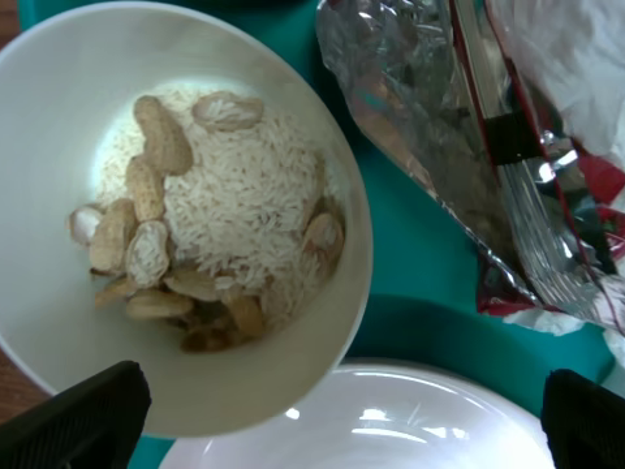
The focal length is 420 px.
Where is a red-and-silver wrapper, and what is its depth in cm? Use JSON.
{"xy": [505, 160], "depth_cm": 8.6}
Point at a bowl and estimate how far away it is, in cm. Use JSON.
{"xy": [54, 89], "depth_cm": 11.8}
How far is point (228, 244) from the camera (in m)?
0.148
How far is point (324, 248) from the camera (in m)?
0.146
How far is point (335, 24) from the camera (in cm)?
11.8
